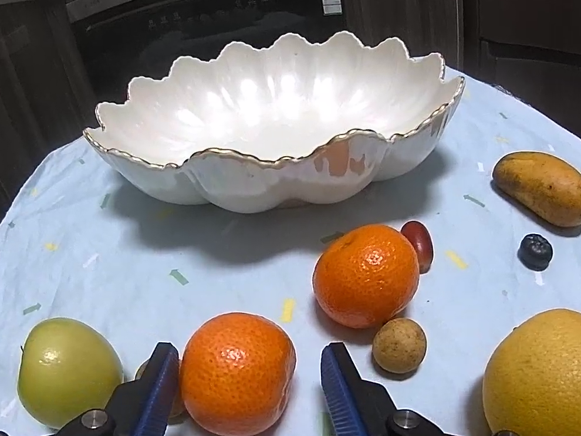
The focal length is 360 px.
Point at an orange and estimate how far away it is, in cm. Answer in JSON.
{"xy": [235, 372], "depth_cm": 10.5}
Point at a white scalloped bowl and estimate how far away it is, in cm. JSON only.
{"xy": [194, 135], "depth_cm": 32.0}
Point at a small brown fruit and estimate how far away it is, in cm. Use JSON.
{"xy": [399, 344], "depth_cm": 12.4}
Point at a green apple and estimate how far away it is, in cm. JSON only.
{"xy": [65, 369], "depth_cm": 11.7}
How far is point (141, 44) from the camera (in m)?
0.653
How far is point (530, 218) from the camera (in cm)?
17.8
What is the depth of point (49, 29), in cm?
57.4
